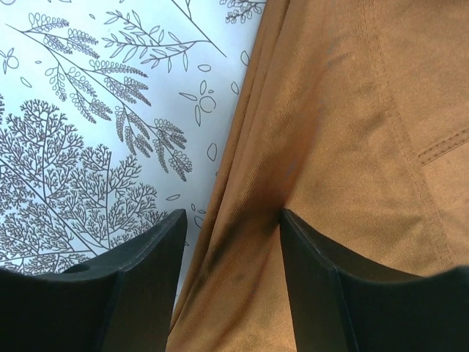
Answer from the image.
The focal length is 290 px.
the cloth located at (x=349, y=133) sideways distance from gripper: right by 5.9 centimeters
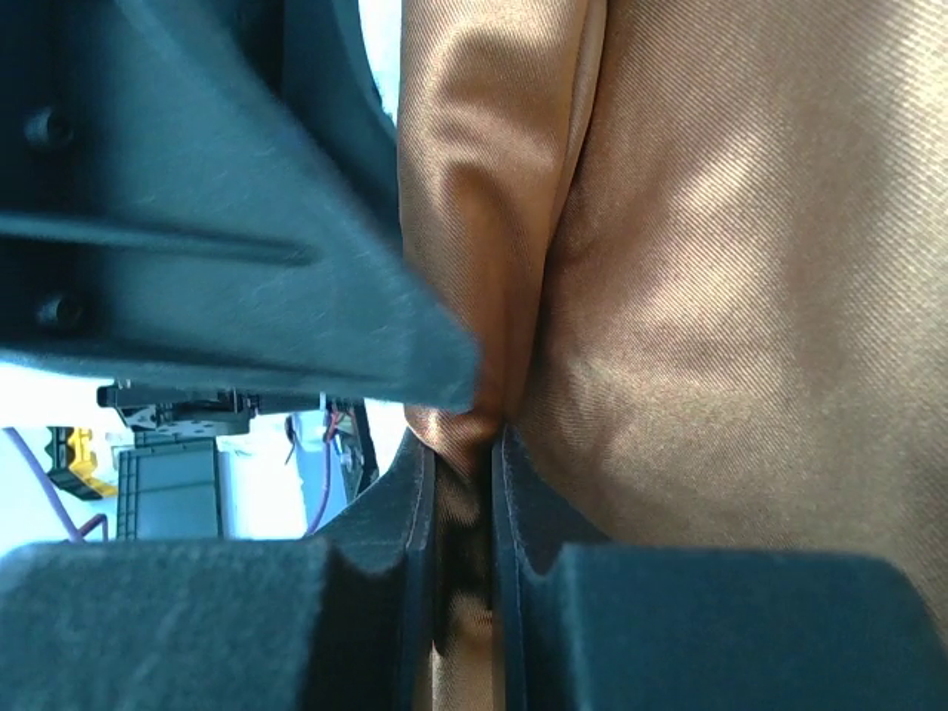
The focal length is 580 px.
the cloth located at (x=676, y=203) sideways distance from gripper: right by 3.8 centimeters
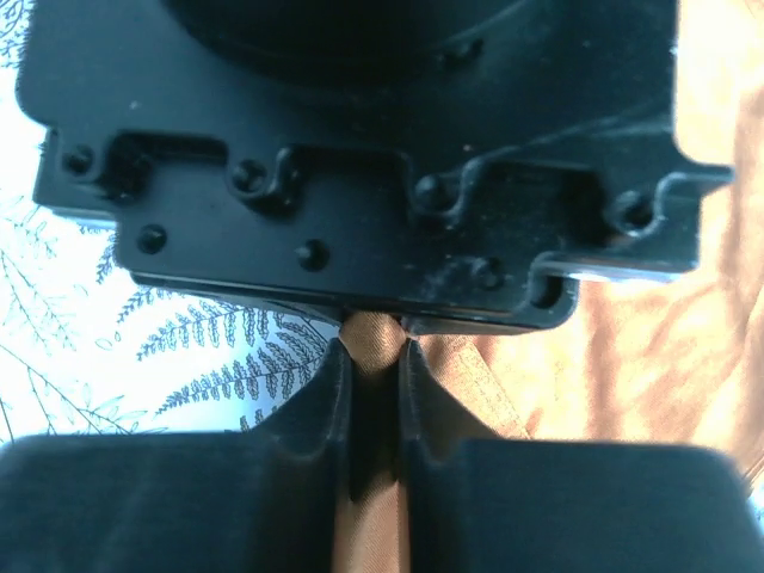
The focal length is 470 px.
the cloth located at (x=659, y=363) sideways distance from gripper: right by 11.0 centimeters
